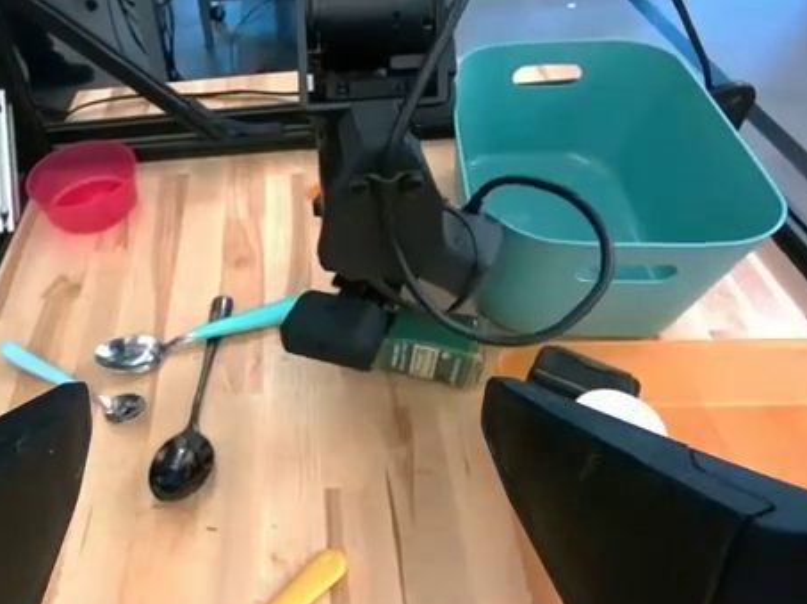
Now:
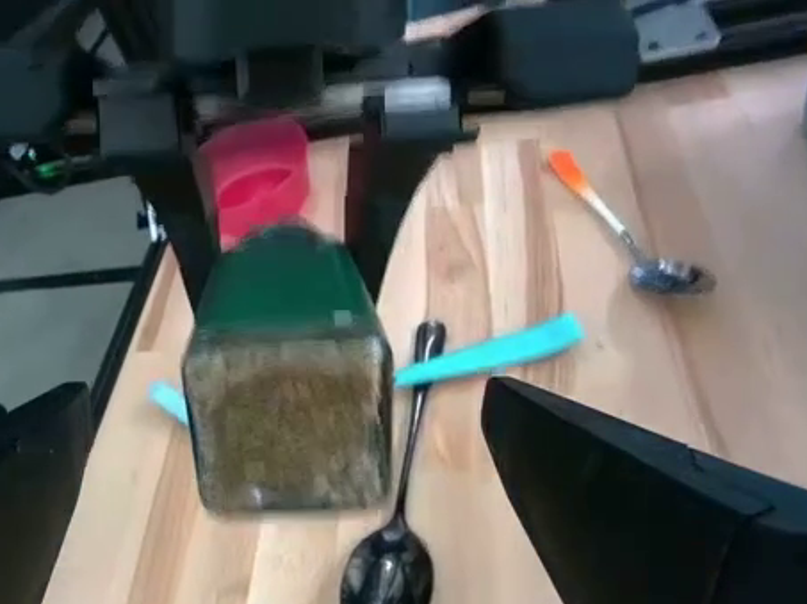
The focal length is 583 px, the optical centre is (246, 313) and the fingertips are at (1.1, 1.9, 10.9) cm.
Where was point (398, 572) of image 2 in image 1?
[189, 451]
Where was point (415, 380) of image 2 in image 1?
[209, 334]
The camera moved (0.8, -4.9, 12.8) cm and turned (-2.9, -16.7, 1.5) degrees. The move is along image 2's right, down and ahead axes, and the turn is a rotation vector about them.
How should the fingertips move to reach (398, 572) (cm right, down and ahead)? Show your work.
In image 1: (189, 451)
Lens distortion: small
Without the rotation = (189, 451) rotated by (2.9, 16.7, -1.5) degrees = (364, 421)
Disparity in y = 421 - 572 = -151 px
Pixels from centre = 421 - 313 = 108 px
Depth = (focal length * move down - pixels from centre * move ahead) / disparity = (583 * (-4.9) - 108 * 12.8) / (-151) = (-2856.7 - 1382.4) / (-151) = -4239.1 / (-151) = 28.1 cm
Right of the camera = (x - centre x) * depth / focal length = (398 - 246) * 28.1 / 583 = 7.3 cm
Down from the camera = (y - centre y) * depth / focal length = (572 - 313) * 28.1 / 583 = 12.5 cm
From the fingertips = (right, down, depth) - fingertips = (7.3, 12.5, 28.1) - (1.1, 1.9, 10.9) = (6.2, 10.6, 17.2) cm
Between the fingers? no
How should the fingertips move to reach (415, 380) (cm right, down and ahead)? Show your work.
In image 1: (209, 334)
Lens distortion: small
Without the rotation = (209, 334) rotated by (2.9, 16.7, -1.5) degrees = (382, 303)
Disparity in y = 303 - 380 = -77 px
Pixels from centre = 303 - 313 = -10 px
Depth = (focal length * move down - pixels from centre * move ahead) / disparity = (583 * (-4.9) - (-10) * 12.8) / (-77) = (-2856.7 - (-128)) / (-77) = -2728.7 / (-77) = 35.4 cm
Right of the camera = (x - centre x) * depth / focal length = (415 - 246) * 35.4 / 583 = 10.3 cm
Down from the camera = (y - centre y) * depth / focal length = (380 - 313) * 35.4 / 583 = 4.1 cm
From the fingertips = (right, down, depth) - fingertips = (10.3, 4.1, 35.4) - (1.1, 1.9, 10.9) = (9.2, 2.2, 24.5) cm
Between the fingers? no
